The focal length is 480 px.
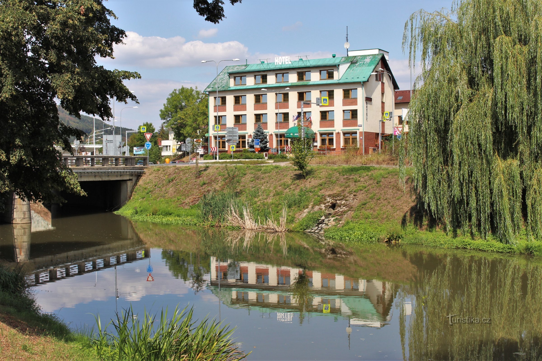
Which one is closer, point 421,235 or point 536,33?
point 536,33

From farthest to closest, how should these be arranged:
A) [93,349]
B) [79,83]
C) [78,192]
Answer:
[78,192]
[79,83]
[93,349]

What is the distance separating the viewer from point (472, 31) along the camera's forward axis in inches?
802

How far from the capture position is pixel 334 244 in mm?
24188

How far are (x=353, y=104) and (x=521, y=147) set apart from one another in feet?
119

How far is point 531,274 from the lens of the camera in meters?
16.5

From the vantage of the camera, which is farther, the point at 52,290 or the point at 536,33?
the point at 536,33

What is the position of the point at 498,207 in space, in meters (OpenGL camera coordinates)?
(9.05, -1.06, -19.23)

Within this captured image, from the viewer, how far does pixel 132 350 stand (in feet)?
25.4

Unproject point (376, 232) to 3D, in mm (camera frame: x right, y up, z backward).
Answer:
(5391, -2641, -24656)

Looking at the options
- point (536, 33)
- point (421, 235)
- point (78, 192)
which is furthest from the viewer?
point (421, 235)

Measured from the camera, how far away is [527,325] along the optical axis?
1161cm

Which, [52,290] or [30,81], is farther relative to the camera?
[52,290]

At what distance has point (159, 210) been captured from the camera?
116 ft

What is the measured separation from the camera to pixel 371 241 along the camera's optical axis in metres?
24.2

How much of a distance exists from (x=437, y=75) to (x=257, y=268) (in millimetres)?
11307

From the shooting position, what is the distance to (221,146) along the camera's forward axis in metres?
63.1

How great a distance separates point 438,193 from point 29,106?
16.4 metres

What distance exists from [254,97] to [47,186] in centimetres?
4969

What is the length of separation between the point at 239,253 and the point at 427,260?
805cm

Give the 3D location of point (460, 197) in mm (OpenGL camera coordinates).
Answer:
(7936, -715, -20281)

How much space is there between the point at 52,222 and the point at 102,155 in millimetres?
6777

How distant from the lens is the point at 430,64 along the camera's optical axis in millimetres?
21688
